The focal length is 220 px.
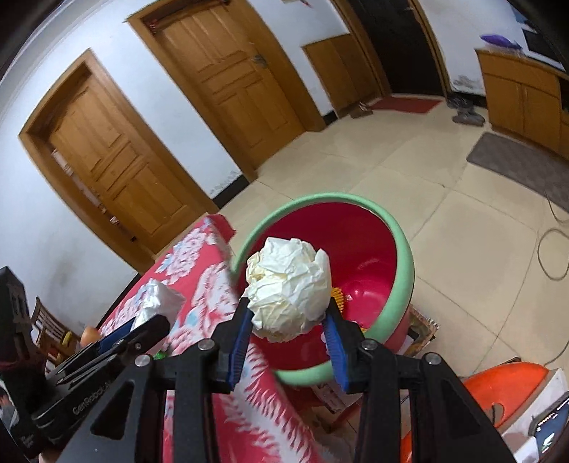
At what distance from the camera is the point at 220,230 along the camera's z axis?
47.5 cm

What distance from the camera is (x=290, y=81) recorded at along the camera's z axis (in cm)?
176.5

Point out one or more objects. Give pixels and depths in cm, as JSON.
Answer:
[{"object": "bin", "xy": [393, 299], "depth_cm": 15.8}, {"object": "plastic bag", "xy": [158, 303], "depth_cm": 14.8}, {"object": "cream crumpled paper ball", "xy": [289, 288], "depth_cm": 10.6}]

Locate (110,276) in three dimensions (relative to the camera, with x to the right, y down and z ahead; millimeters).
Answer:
(-1657, 391, 1583)

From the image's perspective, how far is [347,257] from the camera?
386 mm

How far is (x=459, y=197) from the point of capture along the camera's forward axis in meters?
0.76

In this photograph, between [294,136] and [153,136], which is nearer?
[153,136]

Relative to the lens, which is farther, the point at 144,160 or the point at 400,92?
the point at 400,92

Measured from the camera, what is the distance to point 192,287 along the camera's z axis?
0.31 m

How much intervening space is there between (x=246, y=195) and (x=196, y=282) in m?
1.58

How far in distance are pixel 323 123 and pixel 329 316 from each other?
227.4 cm

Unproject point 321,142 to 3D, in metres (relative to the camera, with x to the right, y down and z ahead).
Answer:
(0.326, -0.800, 1.848)

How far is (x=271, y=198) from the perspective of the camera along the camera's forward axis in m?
1.57

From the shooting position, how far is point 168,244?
2.04 m

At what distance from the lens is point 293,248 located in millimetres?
123

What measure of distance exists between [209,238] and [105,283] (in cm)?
204.0

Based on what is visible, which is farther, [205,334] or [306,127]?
[306,127]

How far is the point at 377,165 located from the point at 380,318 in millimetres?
1262
